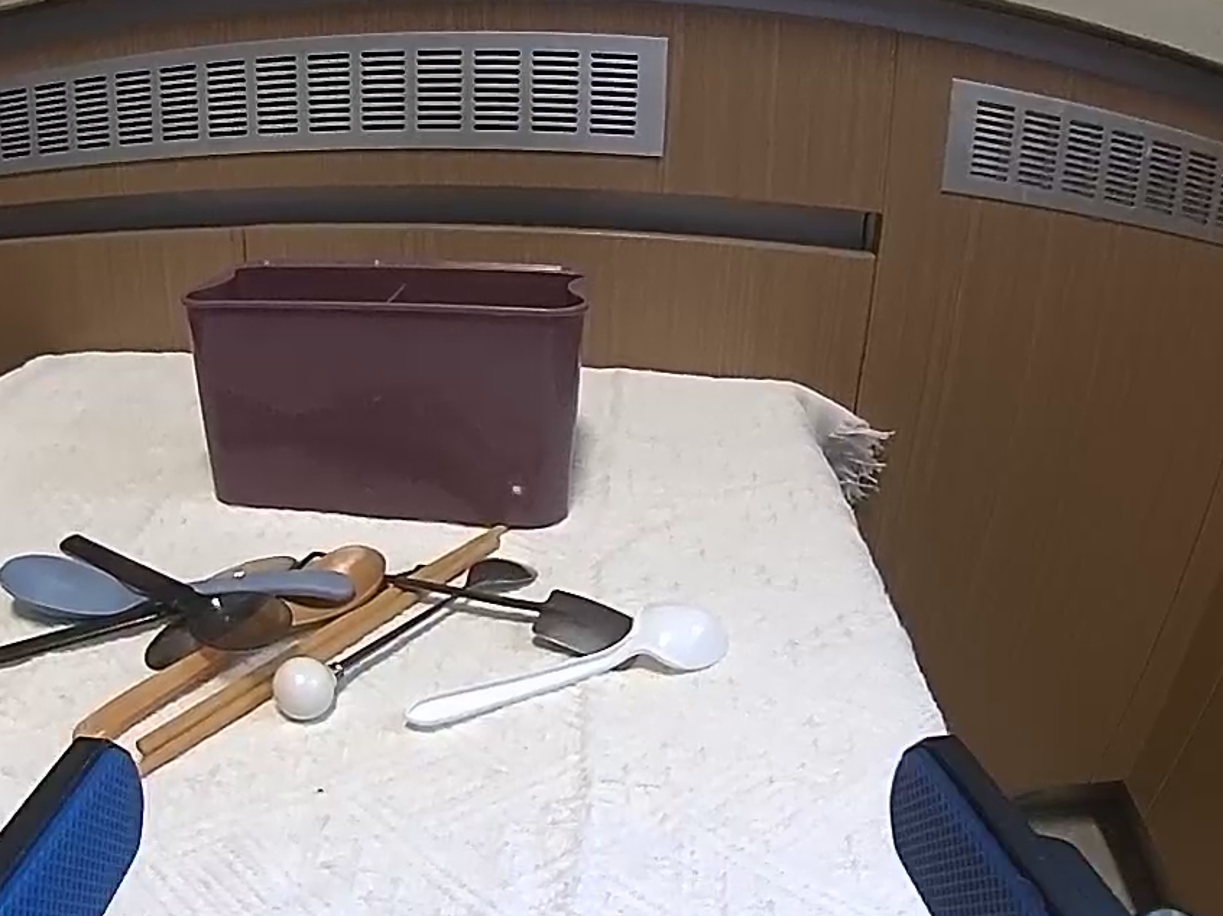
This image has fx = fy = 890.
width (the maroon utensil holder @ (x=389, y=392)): 17.8cm.
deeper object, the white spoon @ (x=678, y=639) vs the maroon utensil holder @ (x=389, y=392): The maroon utensil holder.
